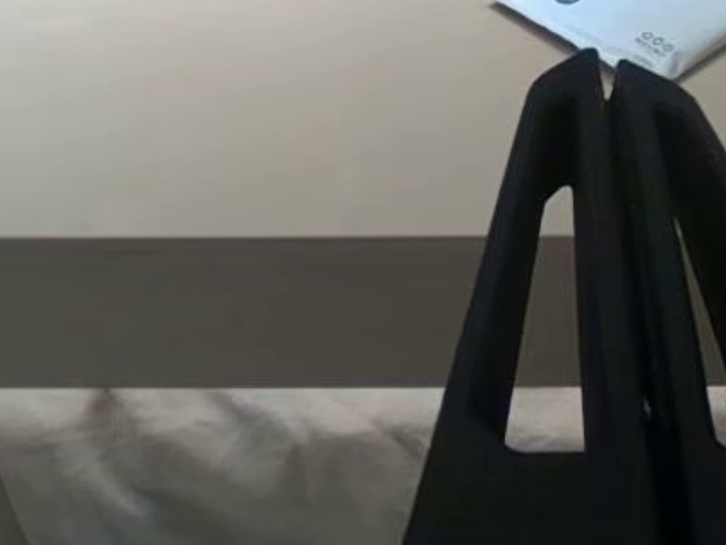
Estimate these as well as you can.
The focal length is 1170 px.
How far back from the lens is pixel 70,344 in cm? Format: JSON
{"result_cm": 50}

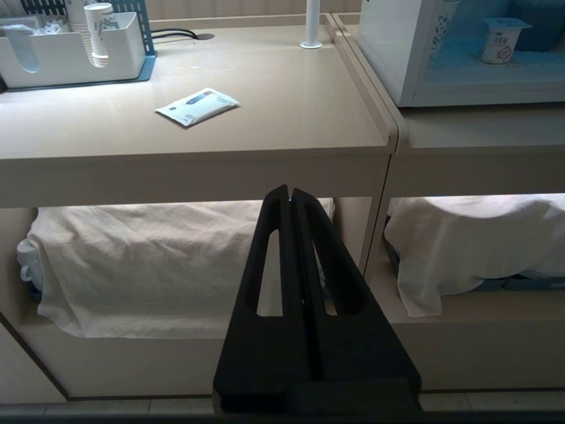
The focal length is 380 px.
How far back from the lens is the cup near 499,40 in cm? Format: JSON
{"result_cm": 68}

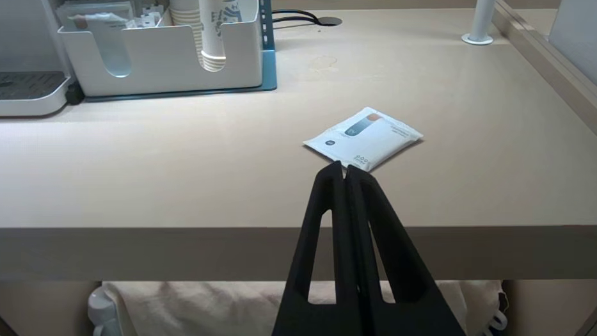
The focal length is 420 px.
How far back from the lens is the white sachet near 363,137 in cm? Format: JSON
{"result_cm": 54}

